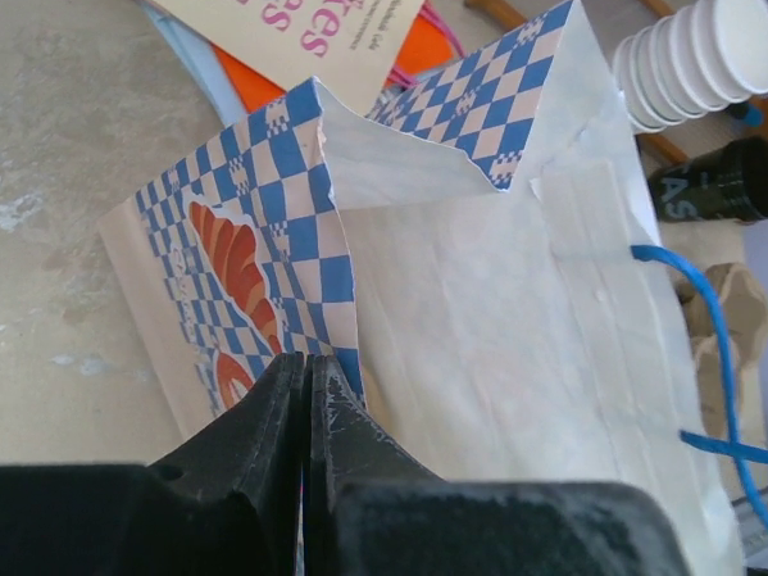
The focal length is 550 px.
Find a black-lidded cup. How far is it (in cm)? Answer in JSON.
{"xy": [726, 185], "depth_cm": 56.0}
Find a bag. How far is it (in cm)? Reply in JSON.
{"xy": [326, 236], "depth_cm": 14.3}
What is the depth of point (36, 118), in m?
0.364
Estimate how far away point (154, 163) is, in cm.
39.7
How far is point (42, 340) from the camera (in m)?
0.357
